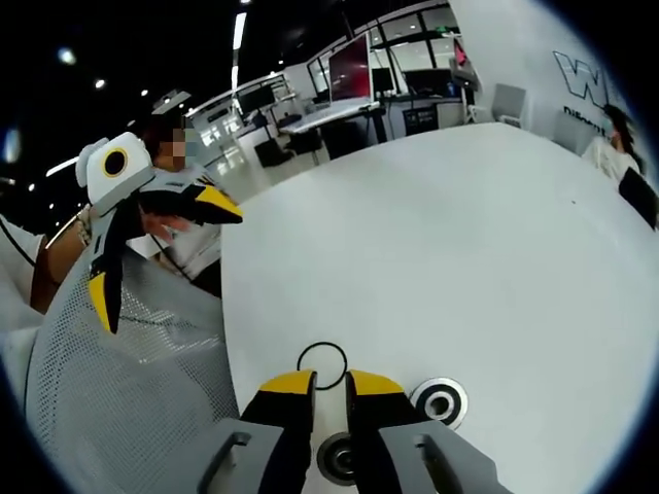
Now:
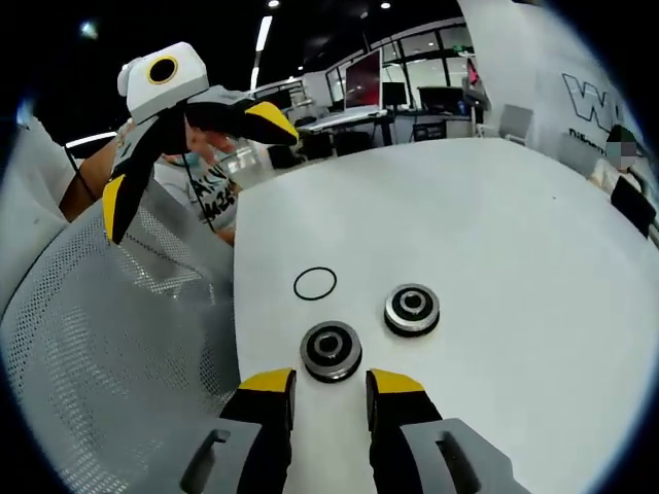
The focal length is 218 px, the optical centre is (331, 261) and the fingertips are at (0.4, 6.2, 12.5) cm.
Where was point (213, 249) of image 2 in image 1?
[199, 305]
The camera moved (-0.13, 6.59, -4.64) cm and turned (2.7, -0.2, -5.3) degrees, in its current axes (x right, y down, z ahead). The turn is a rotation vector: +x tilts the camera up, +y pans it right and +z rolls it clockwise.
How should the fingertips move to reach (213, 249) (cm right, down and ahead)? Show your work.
In image 1: (199, 305)
Lens distortion: too large to triangulate
Estimated depth ≈ 27.4 cm
Right of the camera ≈ -16.6 cm
Down from the camera ≈ -1.6 cm
Offset = (right, down, depth) − fingertips = (-16.6, -1.6, 27.4) − (0.4, 6.2, 12.5) = (-17.0, -7.8, 14.9) cm
If I closed now, would that point be between the fingertips? no
